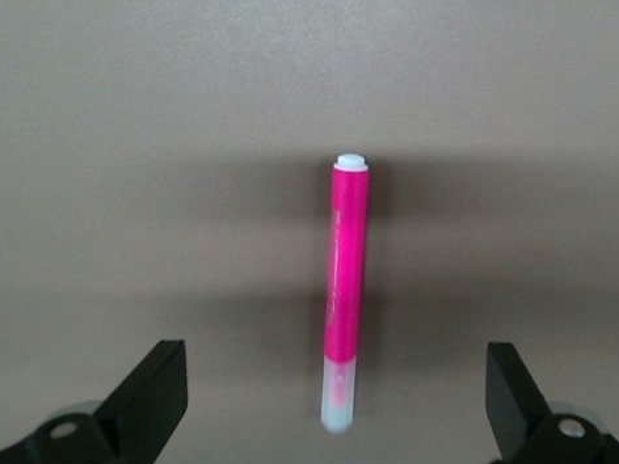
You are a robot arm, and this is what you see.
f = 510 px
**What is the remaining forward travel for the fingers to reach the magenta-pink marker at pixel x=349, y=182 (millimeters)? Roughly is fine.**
About 56 millimetres, forward only.

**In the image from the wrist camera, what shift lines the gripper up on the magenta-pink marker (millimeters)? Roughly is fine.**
Approximately 2 millimetres to the right and 49 millimetres up.

